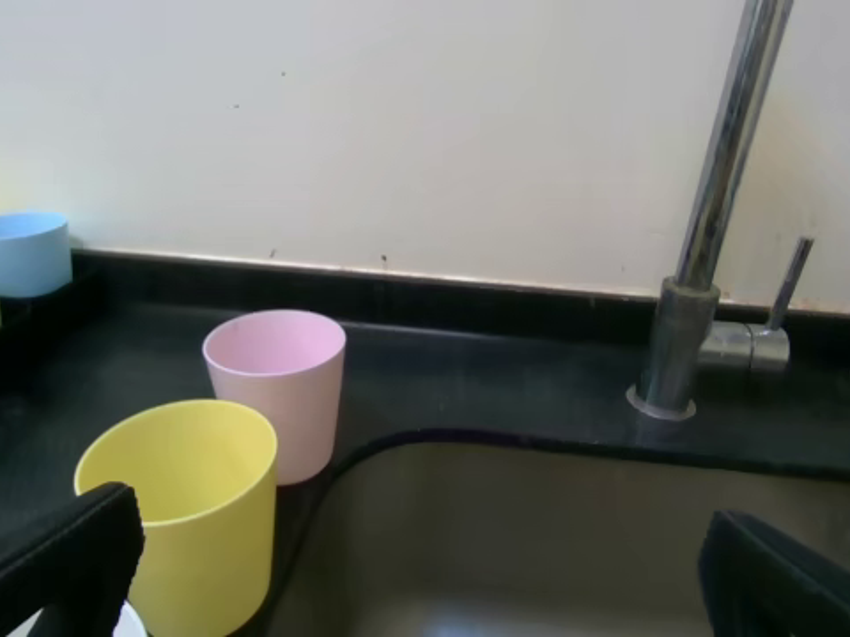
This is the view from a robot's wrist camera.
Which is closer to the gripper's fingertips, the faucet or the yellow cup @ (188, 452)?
the yellow cup

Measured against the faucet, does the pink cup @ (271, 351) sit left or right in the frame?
left

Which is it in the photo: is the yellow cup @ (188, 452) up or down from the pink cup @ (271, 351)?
down

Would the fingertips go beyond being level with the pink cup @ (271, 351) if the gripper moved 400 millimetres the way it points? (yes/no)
yes

